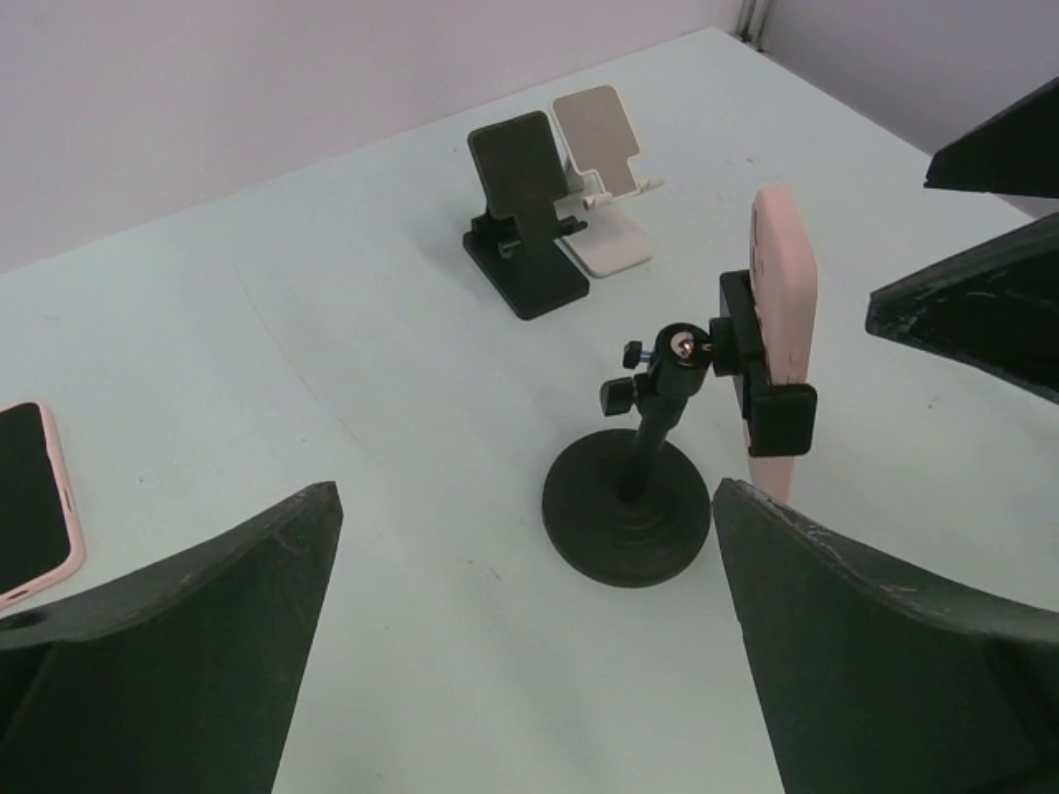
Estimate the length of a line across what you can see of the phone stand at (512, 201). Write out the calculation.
Real size ≈ 14.9 cm
Edges: (486, 128), (551, 310)
Size in the image = √((551 - 486)² + (310 - 128)²) = 193 px
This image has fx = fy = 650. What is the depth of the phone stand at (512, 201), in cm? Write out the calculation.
Distance from the camera = focal length · real size / size in the image = 650 · 14.9 / 193 = 50.2 cm
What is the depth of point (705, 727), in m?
0.37
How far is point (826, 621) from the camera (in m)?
0.09
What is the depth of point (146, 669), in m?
0.07
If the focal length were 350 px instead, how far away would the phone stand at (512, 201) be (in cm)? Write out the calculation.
Distance from the camera = focal length · real size / size in the image = 350 · 14.9 / 193 = 27.0 cm
